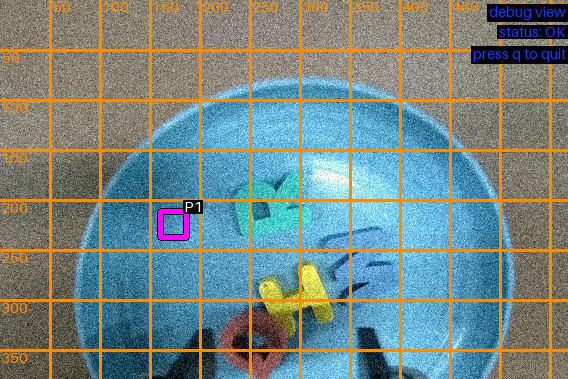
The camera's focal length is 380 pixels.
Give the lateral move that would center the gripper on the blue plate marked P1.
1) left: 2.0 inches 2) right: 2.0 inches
1) left: 2.0 inches
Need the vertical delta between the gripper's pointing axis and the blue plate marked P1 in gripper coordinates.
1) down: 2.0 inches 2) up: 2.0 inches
2) up: 2.0 inches
